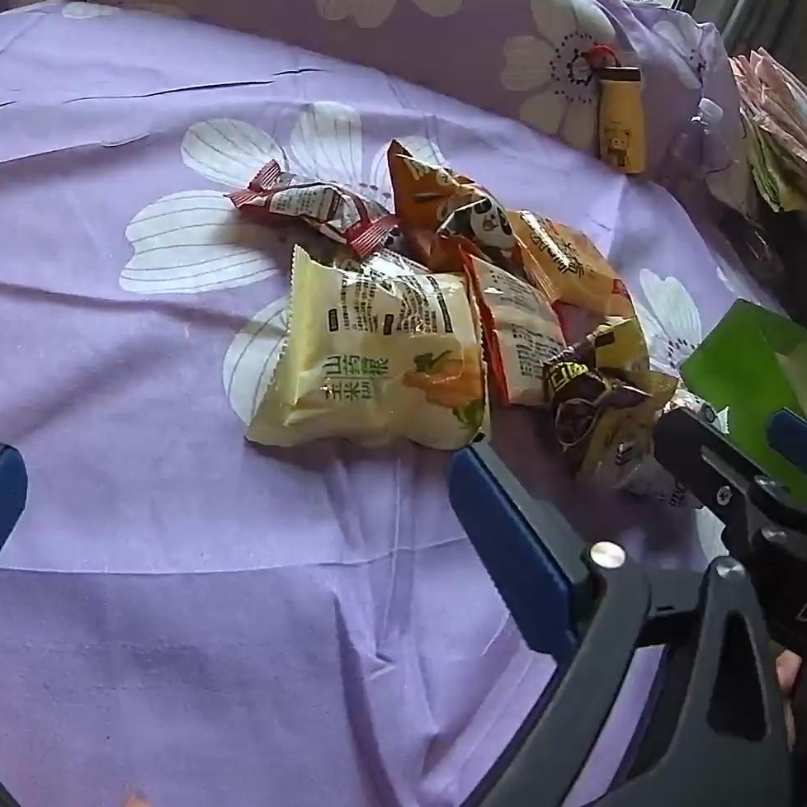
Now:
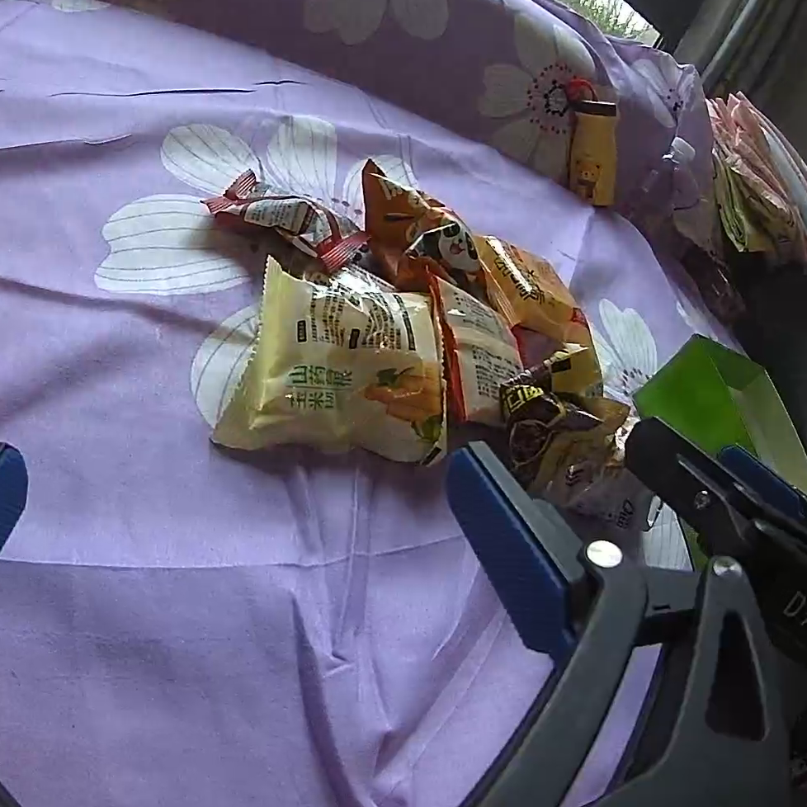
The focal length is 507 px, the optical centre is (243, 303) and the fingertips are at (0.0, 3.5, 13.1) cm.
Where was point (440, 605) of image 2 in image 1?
[488, 598]
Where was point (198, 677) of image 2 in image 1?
[236, 684]
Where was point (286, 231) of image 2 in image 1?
[313, 219]
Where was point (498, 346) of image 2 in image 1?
[539, 323]
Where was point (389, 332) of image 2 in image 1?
[424, 315]
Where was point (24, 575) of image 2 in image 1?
[55, 585]
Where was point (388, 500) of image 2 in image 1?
[431, 491]
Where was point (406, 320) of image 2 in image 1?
[441, 302]
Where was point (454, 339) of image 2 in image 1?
[492, 319]
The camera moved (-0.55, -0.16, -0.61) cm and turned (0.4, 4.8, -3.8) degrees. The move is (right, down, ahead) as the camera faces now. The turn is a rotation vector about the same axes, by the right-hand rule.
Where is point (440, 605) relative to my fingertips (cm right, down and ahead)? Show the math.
Match in image 1: (488, 598)
Lens distortion: too large to triangulate
Depth ≈ 15.6 cm
Right of the camera ≈ 7.4 cm
Down from the camera ≈ 11.4 cm
Offset = (right, down, depth) − fingertips = (7.4, 11.4, 15.6) − (0.0, 3.5, 13.1) = (7.4, 7.9, 2.5) cm
Would the fingertips close on that exact spot? no
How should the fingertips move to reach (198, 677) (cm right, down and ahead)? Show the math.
Match in image 1: (236, 684)
Lens distortion: too large to triangulate
Depth ≈ 11.9 cm
Right of the camera ≈ -1.3 cm
Down from the camera ≈ 11.0 cm
Offset = (right, down, depth) − fingertips = (-1.3, 11.0, 11.9) − (0.0, 3.5, 13.1) = (-1.3, 7.5, -1.2) cm
Would the fingertips close on that exact spot? no
